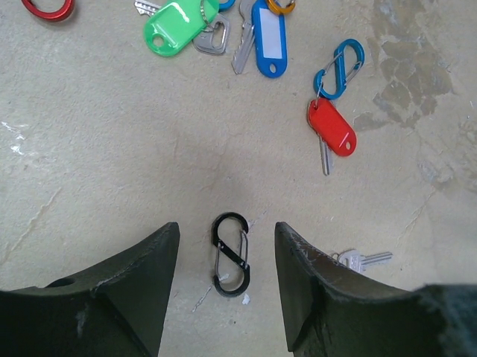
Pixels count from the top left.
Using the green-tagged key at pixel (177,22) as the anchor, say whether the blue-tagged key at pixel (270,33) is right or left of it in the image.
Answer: right
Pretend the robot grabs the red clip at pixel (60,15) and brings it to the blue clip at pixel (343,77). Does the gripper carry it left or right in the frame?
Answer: right
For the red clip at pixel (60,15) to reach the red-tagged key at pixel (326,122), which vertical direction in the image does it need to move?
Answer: down
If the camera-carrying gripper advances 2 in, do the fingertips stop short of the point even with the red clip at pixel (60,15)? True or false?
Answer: True.
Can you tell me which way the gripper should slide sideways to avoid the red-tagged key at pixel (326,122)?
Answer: left
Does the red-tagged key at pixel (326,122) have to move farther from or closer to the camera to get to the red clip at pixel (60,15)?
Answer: closer
